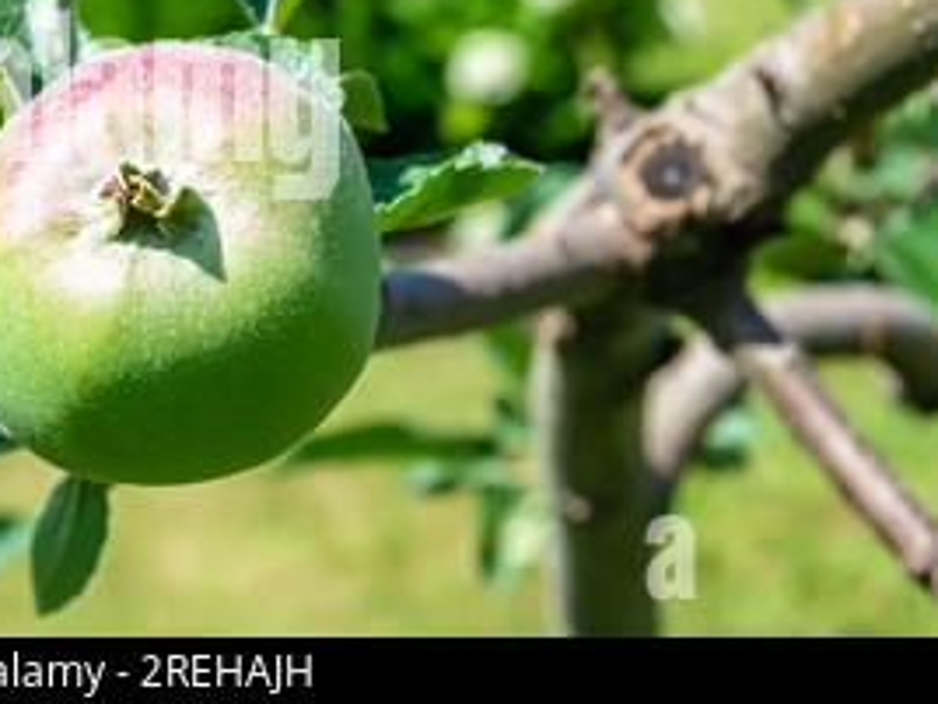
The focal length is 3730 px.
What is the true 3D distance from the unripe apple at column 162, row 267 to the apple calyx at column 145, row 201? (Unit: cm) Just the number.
0.9
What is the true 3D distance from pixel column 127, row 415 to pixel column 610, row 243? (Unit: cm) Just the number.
21.4
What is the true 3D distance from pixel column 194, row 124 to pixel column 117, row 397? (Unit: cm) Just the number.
3.9
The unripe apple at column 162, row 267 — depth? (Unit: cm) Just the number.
48.2
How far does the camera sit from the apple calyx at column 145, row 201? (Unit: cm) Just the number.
48.2
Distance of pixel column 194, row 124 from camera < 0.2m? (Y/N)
N
